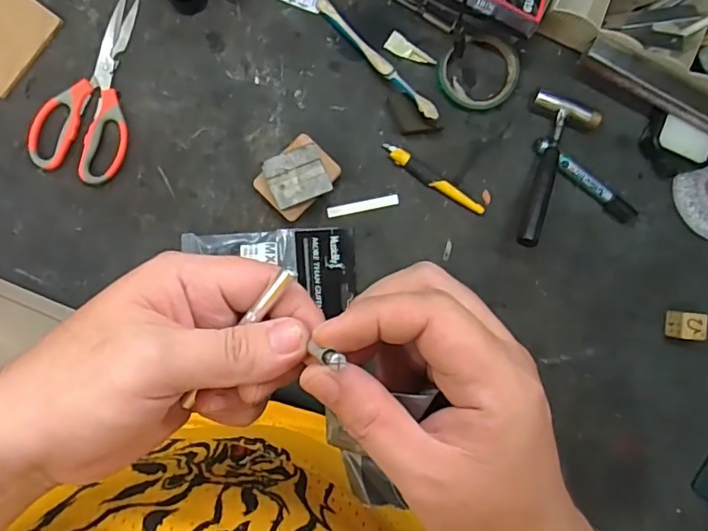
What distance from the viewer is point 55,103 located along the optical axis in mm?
570

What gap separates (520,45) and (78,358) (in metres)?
0.579

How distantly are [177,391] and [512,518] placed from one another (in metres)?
0.146

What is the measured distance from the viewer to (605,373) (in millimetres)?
635

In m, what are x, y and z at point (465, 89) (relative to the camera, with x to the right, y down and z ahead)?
(0.127, -0.200, 0.617)

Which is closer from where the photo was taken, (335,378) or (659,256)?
(335,378)

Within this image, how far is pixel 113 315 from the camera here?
223mm

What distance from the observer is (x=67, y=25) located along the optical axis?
0.575 m

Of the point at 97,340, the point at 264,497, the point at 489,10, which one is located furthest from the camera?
the point at 489,10

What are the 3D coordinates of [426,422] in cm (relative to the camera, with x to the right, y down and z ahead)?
(3.1, 6.8, 23.6)

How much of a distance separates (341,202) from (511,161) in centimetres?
20.0

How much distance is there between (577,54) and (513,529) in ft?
1.842

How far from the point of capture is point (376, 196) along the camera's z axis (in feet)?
1.997

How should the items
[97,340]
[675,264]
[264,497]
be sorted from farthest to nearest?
[675,264], [264,497], [97,340]

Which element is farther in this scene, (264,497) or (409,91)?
(409,91)

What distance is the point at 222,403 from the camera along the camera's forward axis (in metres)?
0.251

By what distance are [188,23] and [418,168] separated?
29.5 cm

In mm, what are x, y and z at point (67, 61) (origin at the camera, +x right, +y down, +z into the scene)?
(-303, -216, 575)

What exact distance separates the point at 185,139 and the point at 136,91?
7.0 cm

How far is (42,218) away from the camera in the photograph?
0.574 metres

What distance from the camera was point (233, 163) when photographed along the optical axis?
1.946 feet

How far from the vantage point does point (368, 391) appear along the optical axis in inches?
8.77

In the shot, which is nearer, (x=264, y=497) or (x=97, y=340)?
(x=97, y=340)
